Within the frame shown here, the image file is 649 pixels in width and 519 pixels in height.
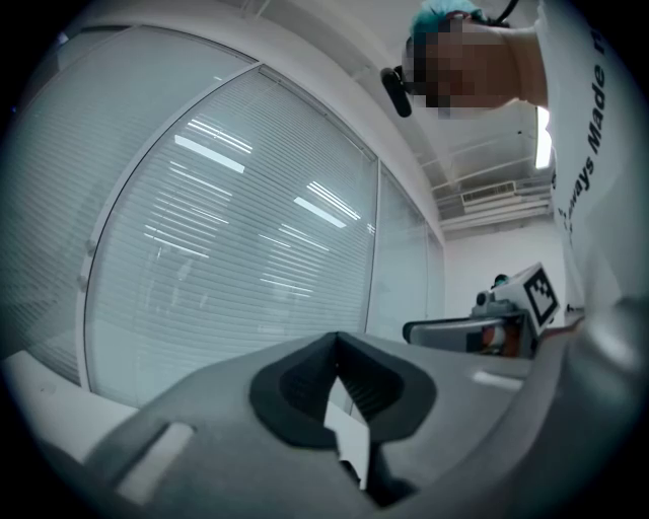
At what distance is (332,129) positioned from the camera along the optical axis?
3.352ft

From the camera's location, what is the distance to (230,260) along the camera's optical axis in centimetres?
54.4

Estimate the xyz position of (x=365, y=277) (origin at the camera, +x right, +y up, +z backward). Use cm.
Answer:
(26.9, -12.2, -102.1)

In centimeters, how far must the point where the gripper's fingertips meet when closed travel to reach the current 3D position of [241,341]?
60.7

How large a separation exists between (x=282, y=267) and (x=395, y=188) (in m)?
1.58

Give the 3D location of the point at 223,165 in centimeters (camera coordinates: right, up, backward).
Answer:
(-45.3, 41.6, -54.0)

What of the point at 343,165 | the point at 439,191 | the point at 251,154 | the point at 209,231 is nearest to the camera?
the point at 209,231

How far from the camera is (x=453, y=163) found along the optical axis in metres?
2.09

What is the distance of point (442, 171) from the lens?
2362 millimetres

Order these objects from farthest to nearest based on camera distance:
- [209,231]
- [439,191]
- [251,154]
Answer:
[439,191], [251,154], [209,231]

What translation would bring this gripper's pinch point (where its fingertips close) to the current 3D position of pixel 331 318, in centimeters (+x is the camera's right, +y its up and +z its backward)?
(1.9, -27.2, -69.3)

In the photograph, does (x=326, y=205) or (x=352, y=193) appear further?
(x=352, y=193)

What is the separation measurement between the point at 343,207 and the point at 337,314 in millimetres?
671

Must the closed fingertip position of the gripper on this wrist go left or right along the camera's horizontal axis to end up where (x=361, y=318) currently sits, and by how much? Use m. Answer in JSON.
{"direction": "right", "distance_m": 0.224}

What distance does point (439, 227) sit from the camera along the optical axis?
279.3 cm

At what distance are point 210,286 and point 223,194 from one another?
0.38 m

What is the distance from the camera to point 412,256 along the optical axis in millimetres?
1583

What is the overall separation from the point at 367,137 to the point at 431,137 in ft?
5.35

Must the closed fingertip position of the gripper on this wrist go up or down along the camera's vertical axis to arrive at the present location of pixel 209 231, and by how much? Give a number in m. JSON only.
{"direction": "up", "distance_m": 0.161}

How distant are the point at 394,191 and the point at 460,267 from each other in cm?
246.0

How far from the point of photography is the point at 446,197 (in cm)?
279.7

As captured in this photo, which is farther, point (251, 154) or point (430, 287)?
point (430, 287)

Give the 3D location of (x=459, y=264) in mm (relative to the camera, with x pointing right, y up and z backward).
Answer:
(2800, -98, -2608)

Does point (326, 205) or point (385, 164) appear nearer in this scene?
point (326, 205)

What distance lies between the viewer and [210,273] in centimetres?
49.2

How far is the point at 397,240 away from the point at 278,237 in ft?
3.73

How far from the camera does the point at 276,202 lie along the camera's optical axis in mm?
687
